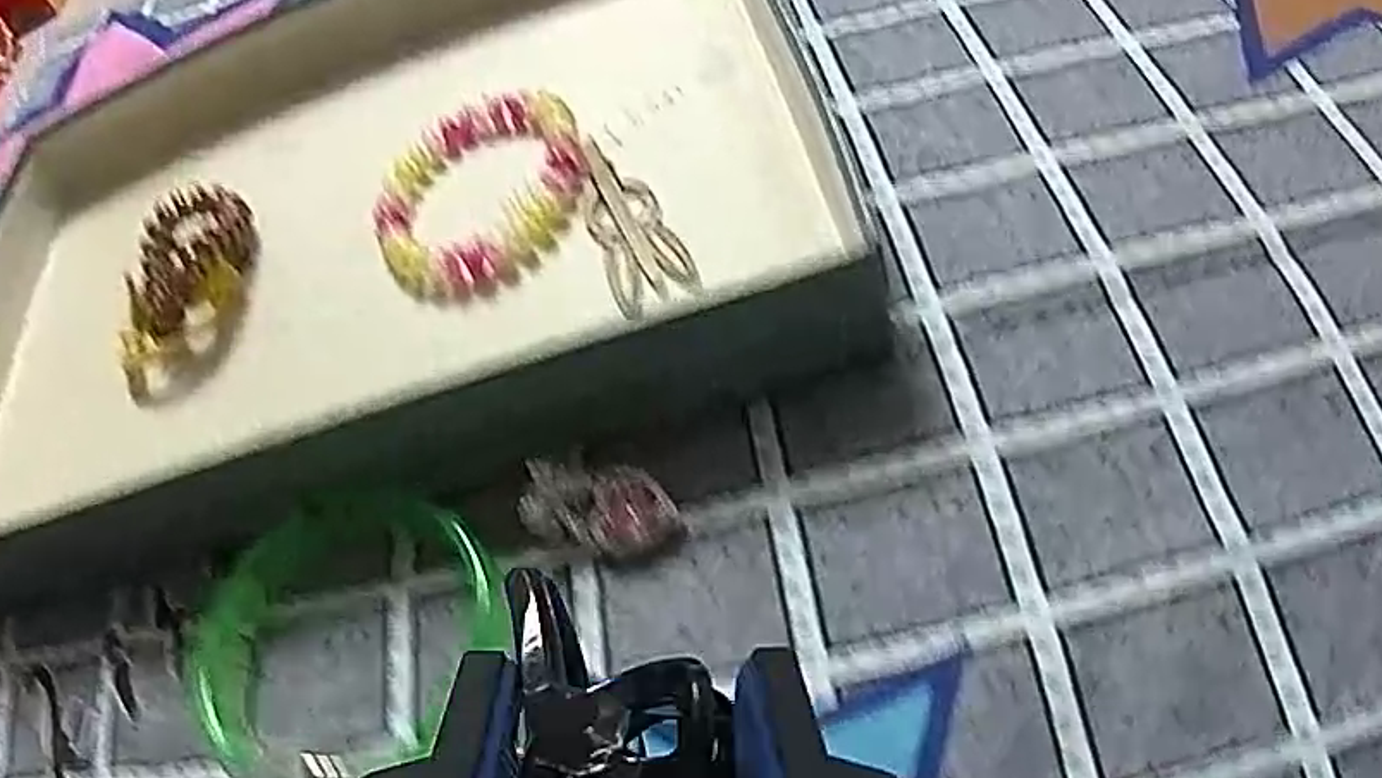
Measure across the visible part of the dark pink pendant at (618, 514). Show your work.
Real span ≈ 3.4 cm
Endpoints: (518, 507), (683, 519)
Apparent span = √((683 − 518)² + (519 − 507)²) = 165 px
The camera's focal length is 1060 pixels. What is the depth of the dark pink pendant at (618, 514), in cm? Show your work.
Distance = focal length × real span ÷ apparent span = 1060 × 3.4 ÷ 165 = 21.8 cm
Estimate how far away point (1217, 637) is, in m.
0.169
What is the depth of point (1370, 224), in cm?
20.4
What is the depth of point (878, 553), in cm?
20.2
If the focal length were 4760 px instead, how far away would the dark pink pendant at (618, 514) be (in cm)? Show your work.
Distance = focal length × real span ÷ apparent span = 4760 × 3.4 ÷ 165 = 98.1 cm
